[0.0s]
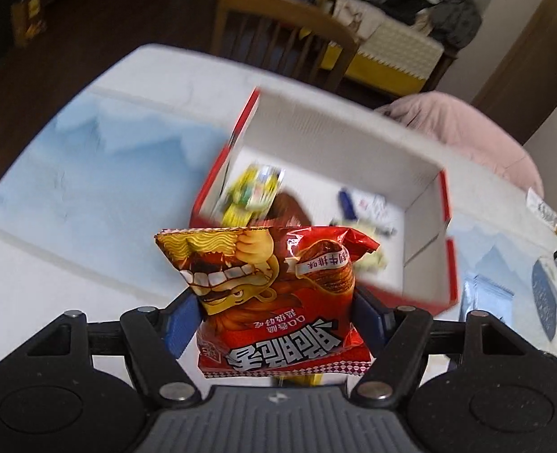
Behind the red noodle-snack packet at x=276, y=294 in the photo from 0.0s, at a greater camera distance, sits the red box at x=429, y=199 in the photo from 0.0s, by 30 centimeters.
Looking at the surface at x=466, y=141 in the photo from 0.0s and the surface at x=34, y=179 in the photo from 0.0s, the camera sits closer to the surface at x=34, y=179 in the photo from 0.0s.
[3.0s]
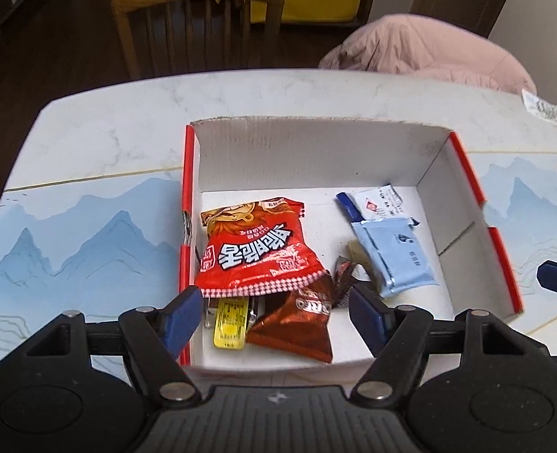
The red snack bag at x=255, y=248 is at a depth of 27 centimeters.
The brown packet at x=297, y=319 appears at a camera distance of 27 centimeters.
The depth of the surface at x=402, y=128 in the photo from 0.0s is 65 centimeters.
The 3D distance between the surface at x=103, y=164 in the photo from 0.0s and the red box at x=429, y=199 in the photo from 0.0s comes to 45 centimeters.
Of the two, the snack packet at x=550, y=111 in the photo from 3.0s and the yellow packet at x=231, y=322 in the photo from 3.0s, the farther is the snack packet.
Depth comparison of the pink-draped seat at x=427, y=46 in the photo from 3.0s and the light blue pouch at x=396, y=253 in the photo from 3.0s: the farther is the pink-draped seat.
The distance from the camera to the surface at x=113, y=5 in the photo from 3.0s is 62 centimeters.
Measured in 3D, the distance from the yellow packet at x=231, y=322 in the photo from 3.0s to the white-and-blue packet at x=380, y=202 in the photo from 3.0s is 21 centimeters.
